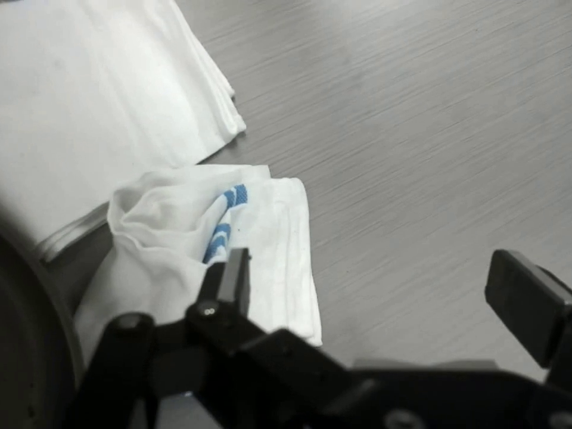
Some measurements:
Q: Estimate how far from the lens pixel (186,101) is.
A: 0.321 metres
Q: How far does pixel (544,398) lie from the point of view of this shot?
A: 0.078 metres
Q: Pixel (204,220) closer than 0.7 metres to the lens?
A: yes
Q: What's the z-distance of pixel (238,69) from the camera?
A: 0.342 metres
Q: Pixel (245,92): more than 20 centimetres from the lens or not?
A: yes
